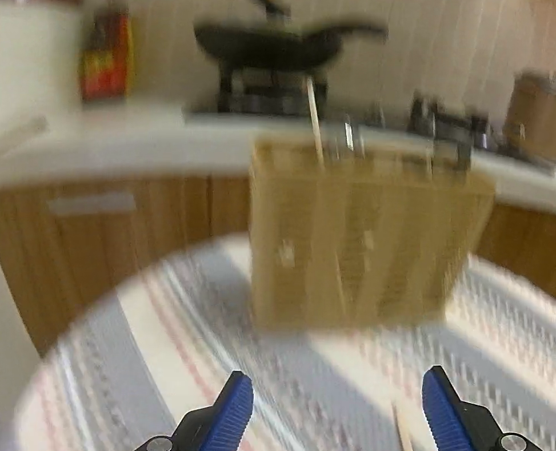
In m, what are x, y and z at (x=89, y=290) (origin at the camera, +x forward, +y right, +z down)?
(0.521, -0.319, 0.092)

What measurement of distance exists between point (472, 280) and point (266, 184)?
0.29m

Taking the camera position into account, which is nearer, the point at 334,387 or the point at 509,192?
the point at 334,387

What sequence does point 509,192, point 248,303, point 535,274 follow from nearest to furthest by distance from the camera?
point 248,303 < point 509,192 < point 535,274

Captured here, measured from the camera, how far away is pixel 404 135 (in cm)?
53.8

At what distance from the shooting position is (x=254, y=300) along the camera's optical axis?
273 mm

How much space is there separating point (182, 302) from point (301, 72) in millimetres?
504

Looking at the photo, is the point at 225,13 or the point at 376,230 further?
the point at 225,13

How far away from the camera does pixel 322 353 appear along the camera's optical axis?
0.26m

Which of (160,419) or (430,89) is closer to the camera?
(160,419)

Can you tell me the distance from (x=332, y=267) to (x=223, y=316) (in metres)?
0.11

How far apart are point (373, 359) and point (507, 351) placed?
0.14 m

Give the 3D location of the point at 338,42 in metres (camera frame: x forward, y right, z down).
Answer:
(0.605, 0.099, -0.357)

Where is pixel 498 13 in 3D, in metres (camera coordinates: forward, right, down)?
(0.844, 0.663, -0.755)

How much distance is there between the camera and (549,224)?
54.4cm

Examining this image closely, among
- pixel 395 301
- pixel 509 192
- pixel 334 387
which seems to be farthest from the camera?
pixel 509 192

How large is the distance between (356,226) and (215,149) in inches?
10.13

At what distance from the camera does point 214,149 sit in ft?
1.41

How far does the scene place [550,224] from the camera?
0.55 metres

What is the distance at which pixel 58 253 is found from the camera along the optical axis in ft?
1.58

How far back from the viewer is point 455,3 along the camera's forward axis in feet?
2.76

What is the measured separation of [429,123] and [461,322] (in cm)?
40.5

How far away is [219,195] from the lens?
47.6 centimetres
